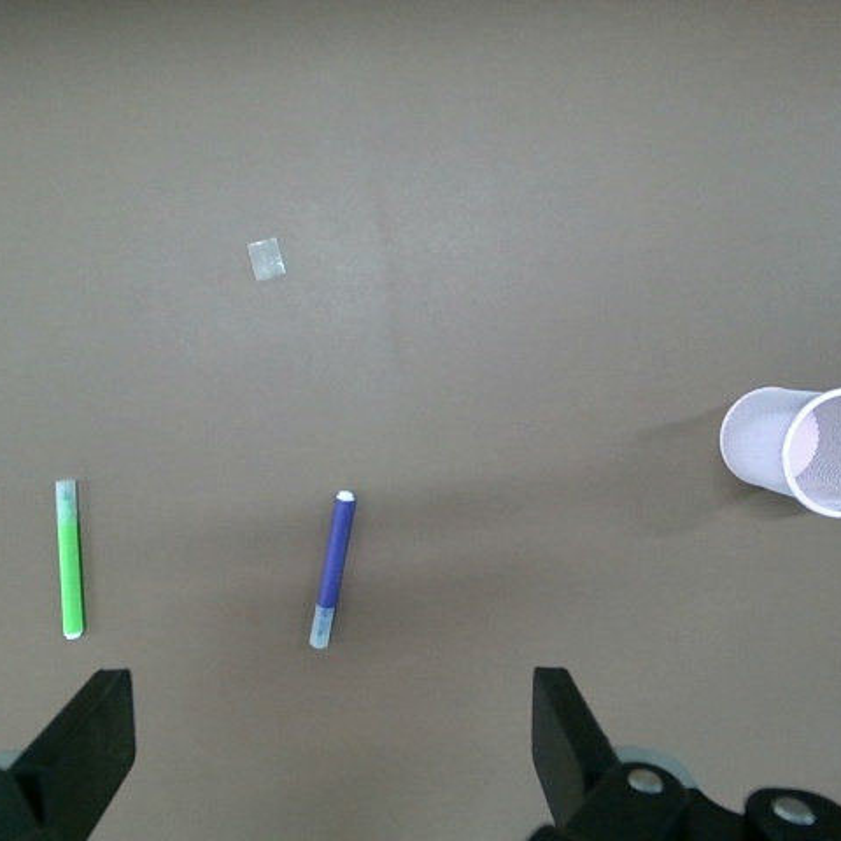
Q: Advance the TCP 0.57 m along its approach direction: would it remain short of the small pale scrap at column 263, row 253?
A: No
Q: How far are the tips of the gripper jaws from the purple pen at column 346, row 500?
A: 0.372 m
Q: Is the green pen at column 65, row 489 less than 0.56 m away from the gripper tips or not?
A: Yes
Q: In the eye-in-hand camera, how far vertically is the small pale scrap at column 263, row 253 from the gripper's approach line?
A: Up 0.164 m
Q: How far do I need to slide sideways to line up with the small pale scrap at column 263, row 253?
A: Left 0.077 m
